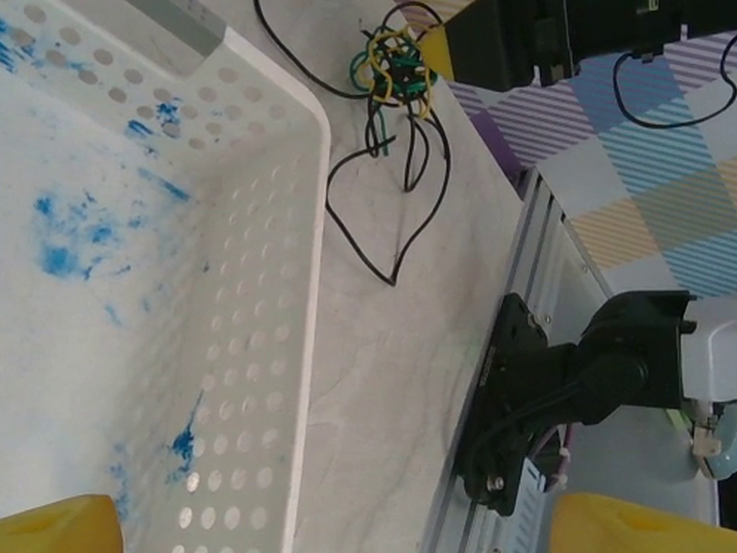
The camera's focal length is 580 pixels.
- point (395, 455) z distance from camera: 37.8 centimetres.
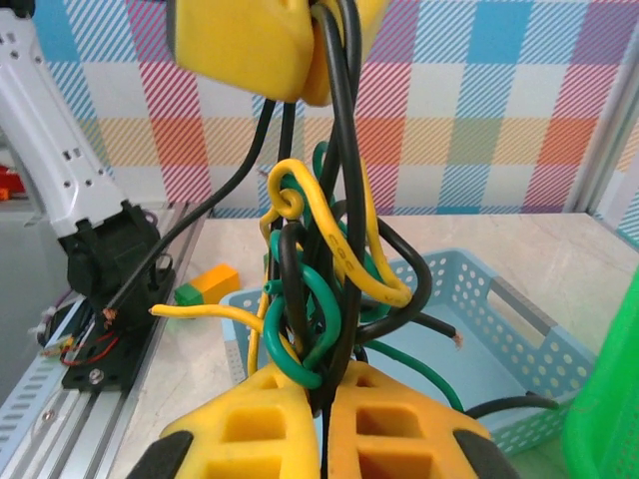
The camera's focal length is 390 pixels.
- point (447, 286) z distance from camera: 49.0 centimetres.
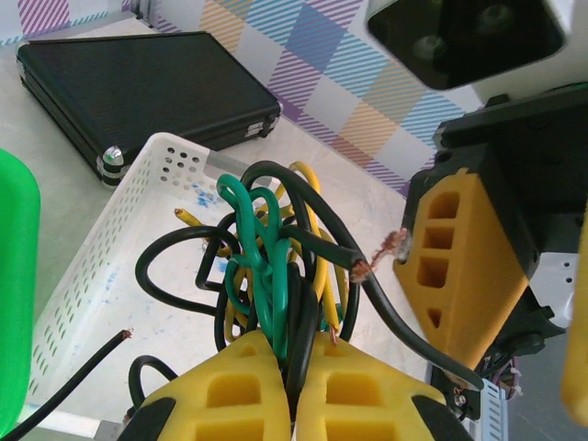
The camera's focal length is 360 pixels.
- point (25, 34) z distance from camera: 54.0 centimetres.
